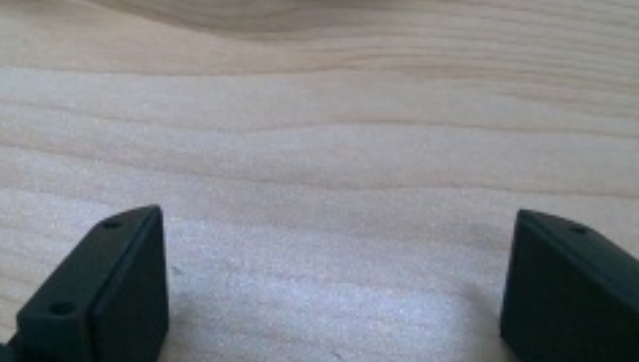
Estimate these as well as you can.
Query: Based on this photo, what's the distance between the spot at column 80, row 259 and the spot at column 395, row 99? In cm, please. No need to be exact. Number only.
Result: 8
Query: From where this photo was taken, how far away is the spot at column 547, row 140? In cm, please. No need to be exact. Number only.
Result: 13
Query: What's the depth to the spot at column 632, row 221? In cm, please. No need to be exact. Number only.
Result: 12
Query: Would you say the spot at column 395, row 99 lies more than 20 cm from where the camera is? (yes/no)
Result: no
